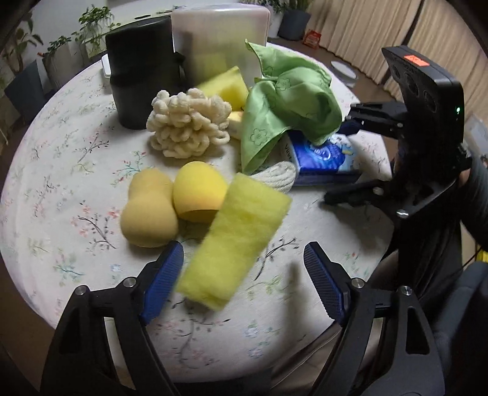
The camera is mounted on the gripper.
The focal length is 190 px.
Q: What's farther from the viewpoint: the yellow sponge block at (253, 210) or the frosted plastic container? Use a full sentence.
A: Of the yellow sponge block at (253, 210) and the frosted plastic container, the more remote from the camera is the frosted plastic container.
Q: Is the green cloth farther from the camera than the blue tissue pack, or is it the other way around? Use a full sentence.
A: In terms of distance to the camera, between the green cloth and the blue tissue pack the larger belongs to the blue tissue pack.
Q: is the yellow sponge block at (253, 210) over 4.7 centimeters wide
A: No.
